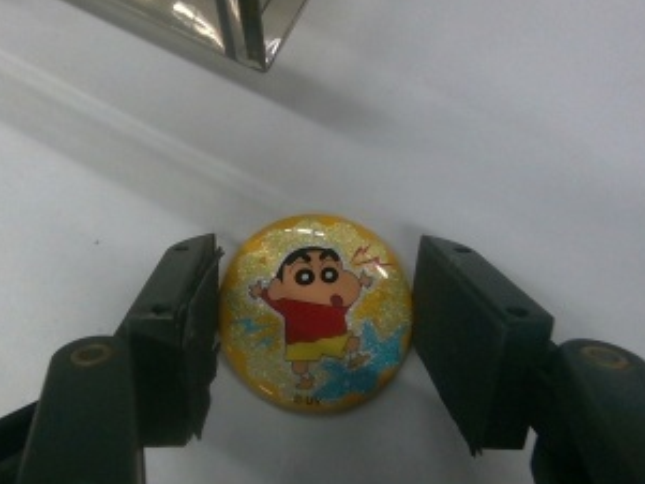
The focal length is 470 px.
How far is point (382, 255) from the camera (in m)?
0.09
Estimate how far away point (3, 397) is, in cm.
10.7
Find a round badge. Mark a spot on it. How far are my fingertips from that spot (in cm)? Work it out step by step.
Where the fingertips would meet: at (305, 286), depth ≈ 11.2 cm
Round badge: at (316, 298), depth ≈ 8.9 cm
Forward = object depth - fingertip depth = 8.9 - 11.2 = -2.3 cm
Right of the fingertips ≈ 0.0 cm
Down from the fingertips ≈ 0.1 cm
Distance = √(forward² + right² + down²) = √((-2.3)² + 0.0² + 0.1²) = 2.3 cm
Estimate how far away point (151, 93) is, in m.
0.12
